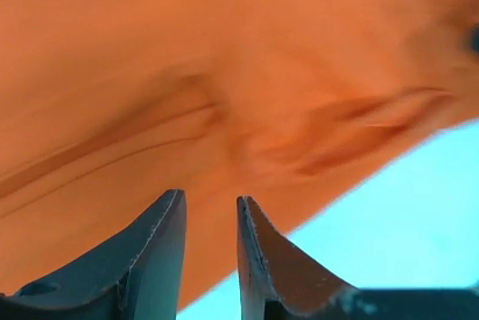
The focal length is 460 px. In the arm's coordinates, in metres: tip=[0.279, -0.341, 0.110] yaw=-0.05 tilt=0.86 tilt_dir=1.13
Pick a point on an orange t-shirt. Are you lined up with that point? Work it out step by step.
Orange t-shirt: at (85, 41)
Spot straight below the gripper: (146, 167)
Gap right in the image: about -0.029 m
Gap up in the image: about 0.061 m
Image right, in the arm's axes = (cos(yaw), sin(yaw)) = (cos(-0.05), sin(-0.05)) = (0.999, -0.050)
Image up, in the arm's axes = (-sin(yaw), cos(yaw)) = (0.050, 0.999)
Move = gap right * image right + gap up * image up = -0.029 * (0.999, -0.050) + 0.061 * (0.050, 0.999) = (-0.026, 0.062) m
Target = tip + move = (0.279, -0.341) + (-0.026, 0.062) = (0.253, -0.279) m
Distance to move = sqrt((-0.026)^2 + 0.062^2) = 0.067 m
Lined up (within 0.02 m)? 0.067 >= 0.02, so no
